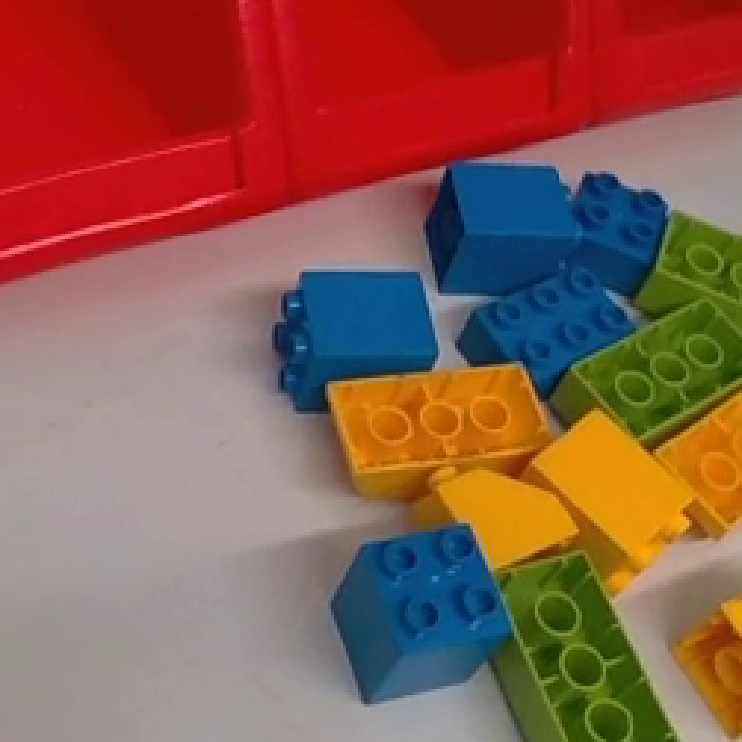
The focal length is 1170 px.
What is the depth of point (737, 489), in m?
0.35
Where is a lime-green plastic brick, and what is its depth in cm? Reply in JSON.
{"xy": [592, 719], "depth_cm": 31.0}
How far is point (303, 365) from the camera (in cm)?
35.1
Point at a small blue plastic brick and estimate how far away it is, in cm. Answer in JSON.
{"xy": [421, 616], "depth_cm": 29.3}
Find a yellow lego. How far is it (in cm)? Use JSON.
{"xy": [409, 427], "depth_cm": 34.0}
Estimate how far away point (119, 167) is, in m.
0.34
